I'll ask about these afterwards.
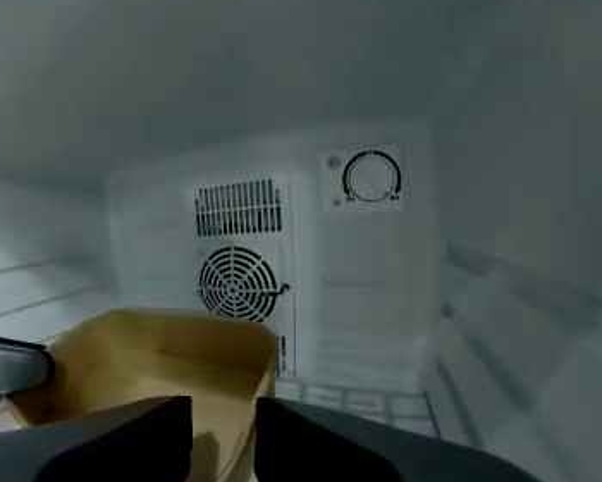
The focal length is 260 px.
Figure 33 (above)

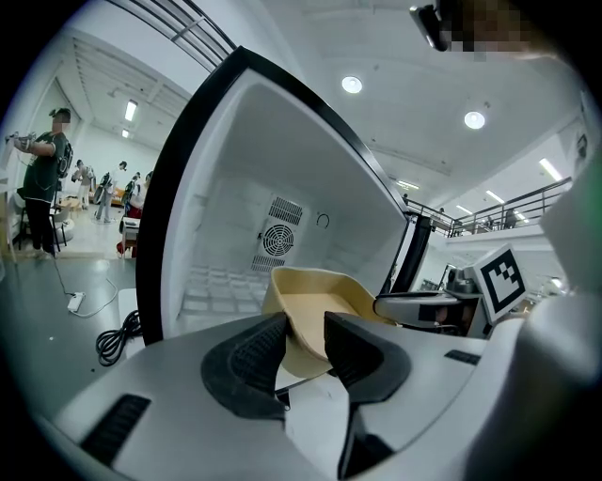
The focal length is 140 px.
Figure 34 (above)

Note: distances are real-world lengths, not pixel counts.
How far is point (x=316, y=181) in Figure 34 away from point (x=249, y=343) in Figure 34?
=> 26.0 cm
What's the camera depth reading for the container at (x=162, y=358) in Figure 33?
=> 14.7 cm
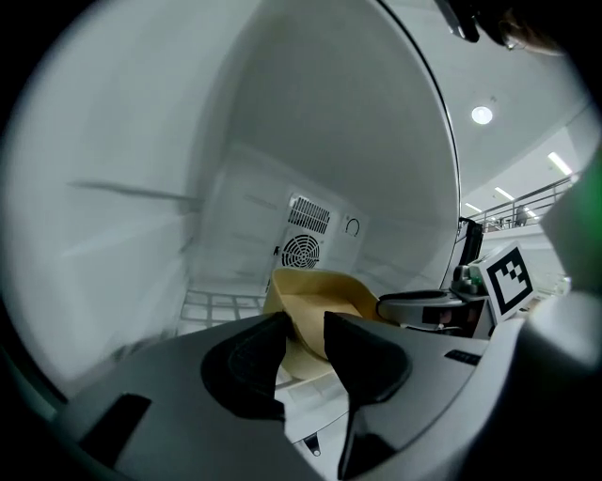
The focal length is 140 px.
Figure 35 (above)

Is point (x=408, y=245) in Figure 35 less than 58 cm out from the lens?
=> Yes
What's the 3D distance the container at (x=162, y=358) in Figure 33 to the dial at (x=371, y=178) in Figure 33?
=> 20.9 cm
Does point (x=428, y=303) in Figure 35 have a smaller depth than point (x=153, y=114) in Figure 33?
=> Yes
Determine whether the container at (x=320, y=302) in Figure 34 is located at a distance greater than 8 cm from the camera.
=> Yes
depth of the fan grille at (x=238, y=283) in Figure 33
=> 23.4 cm
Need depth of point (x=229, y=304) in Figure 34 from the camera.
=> 17.4 cm
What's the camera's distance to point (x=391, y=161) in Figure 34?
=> 432.0 cm
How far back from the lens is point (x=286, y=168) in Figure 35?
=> 20.9 cm
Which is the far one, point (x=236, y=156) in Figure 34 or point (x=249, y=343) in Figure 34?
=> Point (x=236, y=156) in Figure 34
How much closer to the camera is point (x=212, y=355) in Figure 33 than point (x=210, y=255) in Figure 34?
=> 12.9 cm
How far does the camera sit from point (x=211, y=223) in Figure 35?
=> 17.7 cm
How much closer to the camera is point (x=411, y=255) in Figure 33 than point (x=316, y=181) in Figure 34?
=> 3.9 cm
